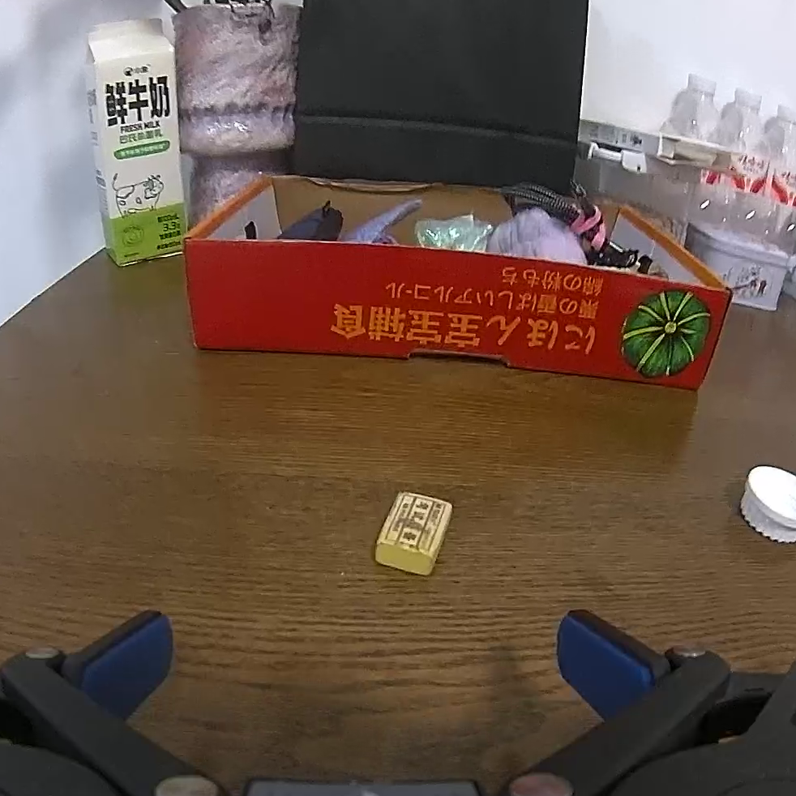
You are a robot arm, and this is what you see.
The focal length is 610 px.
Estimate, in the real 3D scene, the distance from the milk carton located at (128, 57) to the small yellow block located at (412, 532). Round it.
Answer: 47 cm.
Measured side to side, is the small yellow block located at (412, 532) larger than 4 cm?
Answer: No.
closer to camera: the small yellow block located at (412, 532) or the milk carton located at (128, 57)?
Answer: The small yellow block.
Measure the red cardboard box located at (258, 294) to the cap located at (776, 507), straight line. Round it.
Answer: 29 cm.
